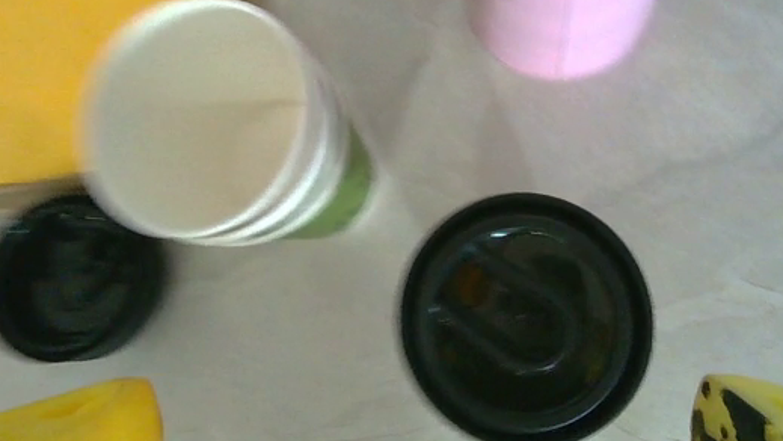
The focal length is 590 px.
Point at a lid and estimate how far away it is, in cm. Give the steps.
Position in the image: (528, 322)
Opposite edges: (402, 321), (650, 321)
Apparent size = 650 - 402 = 248 px
Real size ≈ 8.5 cm
Depth = focal length * real size / apparent size = 590 * 8.5 / 248 = 20.2 cm
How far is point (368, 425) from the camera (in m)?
0.320
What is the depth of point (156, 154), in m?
0.241
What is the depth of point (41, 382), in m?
0.359
